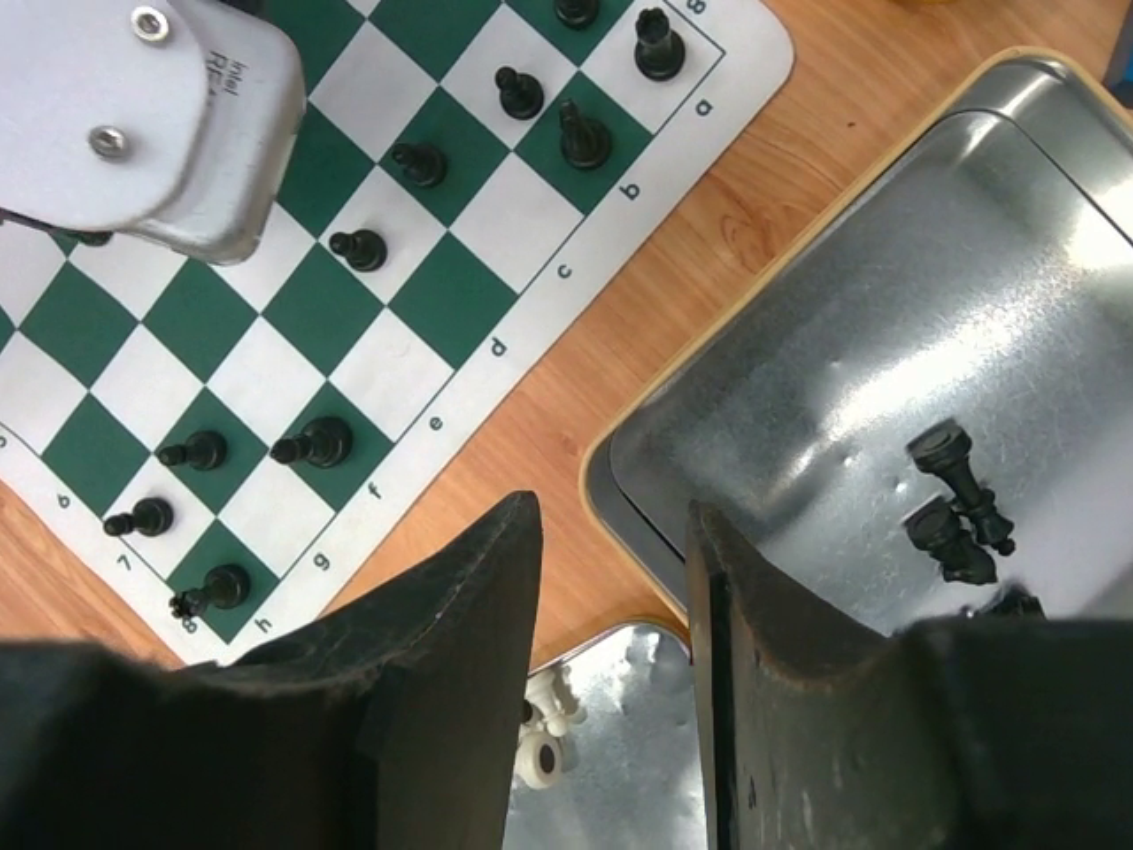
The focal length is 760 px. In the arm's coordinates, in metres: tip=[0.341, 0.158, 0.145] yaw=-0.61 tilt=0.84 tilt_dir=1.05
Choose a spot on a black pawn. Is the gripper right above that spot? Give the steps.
Black pawn: at (317, 447)
Going straight down, the gripper lands at: (663, 455)
Offset right in the image ≈ -0.126 m
Offset up in the image ≈ 0.004 m
Image right, in the arm's axes = (cos(yaw), sin(yaw)) = (cos(-0.61), sin(-0.61)) = (0.820, -0.573)
Image up, in the arm's axes = (-sin(yaw), cos(yaw)) = (0.573, 0.820)
Move = offset right * image right + offset up * image up = -0.126 * (0.820, -0.573) + 0.004 * (0.573, 0.820) = (-0.101, 0.075) m
New position = tip + move = (0.341, 0.158) + (-0.101, 0.075) = (0.240, 0.233) m
Length of the move = sqrt((-0.101)^2 + 0.075^2) = 0.126 m
Lined up (within 0.02 m)? 0.126 >= 0.02, so no
